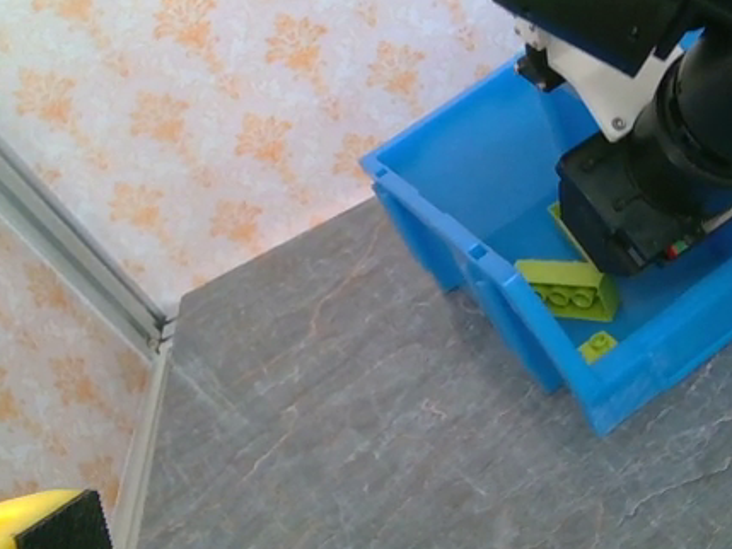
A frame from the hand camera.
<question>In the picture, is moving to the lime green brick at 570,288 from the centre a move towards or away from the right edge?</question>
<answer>Towards</answer>
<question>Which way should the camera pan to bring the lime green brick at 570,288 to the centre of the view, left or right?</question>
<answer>Right</answer>
